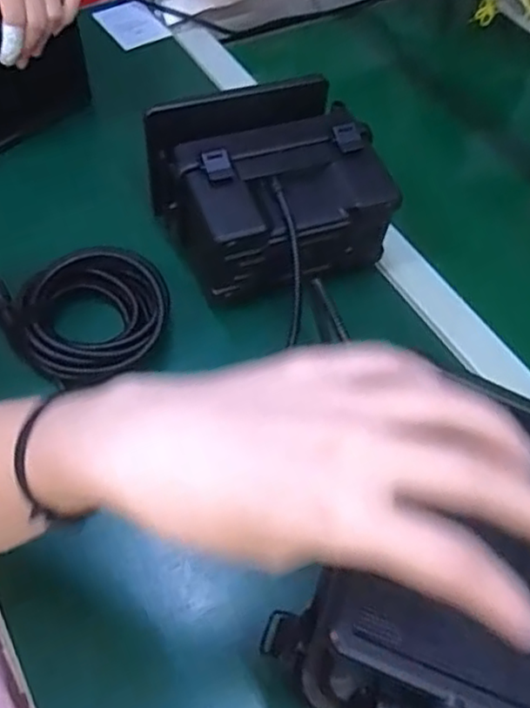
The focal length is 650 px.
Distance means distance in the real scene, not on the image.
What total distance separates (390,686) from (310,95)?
45.3 centimetres

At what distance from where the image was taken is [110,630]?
427mm

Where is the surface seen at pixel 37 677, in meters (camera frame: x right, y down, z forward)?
(-0.142, 0.202, 0.406)

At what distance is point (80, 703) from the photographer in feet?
1.332

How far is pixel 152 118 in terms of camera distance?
0.521m

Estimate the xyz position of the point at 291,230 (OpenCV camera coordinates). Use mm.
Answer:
(20, -95, 501)

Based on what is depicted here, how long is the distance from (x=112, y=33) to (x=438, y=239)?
0.558 meters

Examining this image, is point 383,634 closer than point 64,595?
Yes

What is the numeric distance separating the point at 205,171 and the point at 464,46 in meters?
0.599

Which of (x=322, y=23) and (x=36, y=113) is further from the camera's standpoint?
(x=322, y=23)

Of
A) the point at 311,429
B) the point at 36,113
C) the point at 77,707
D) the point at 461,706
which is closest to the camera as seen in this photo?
the point at 311,429

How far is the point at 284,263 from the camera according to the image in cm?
53.4

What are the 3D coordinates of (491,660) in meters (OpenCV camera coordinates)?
(0.100, 0.136, 0.295)

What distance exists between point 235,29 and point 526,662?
801 millimetres

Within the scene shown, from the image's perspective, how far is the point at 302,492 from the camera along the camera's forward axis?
21.0cm

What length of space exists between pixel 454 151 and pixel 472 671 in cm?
83.6

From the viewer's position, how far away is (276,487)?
214 mm

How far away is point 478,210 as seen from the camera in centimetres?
98.5

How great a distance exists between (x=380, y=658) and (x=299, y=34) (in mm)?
817

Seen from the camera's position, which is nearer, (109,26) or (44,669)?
(44,669)

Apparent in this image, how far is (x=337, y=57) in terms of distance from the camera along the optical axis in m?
0.966

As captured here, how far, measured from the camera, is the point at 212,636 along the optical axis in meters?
0.430

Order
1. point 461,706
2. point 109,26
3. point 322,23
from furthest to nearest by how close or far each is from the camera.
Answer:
point 322,23 → point 109,26 → point 461,706
